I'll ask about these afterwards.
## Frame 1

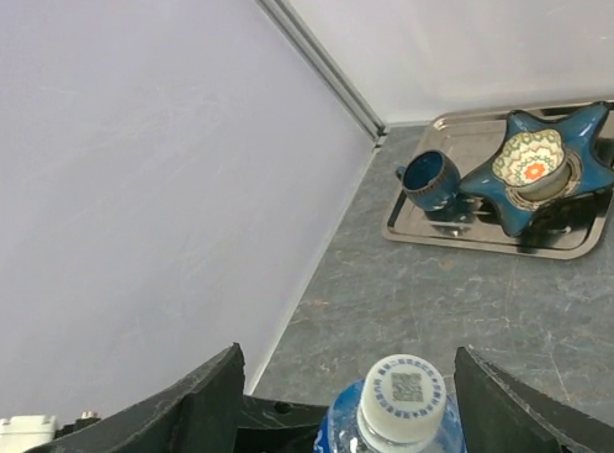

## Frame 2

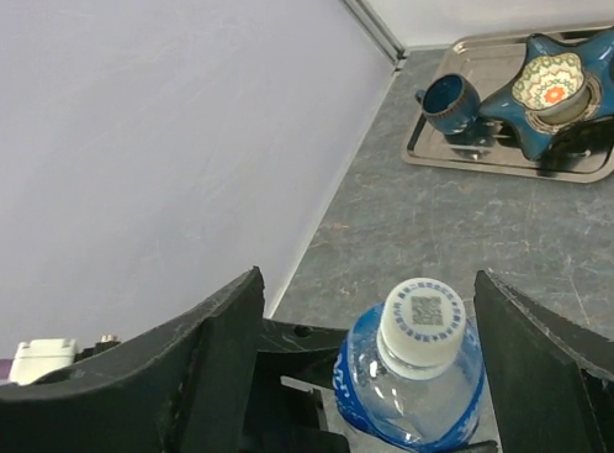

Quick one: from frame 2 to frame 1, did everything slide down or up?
down

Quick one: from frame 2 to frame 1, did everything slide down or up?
down

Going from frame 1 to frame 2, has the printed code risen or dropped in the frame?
risen

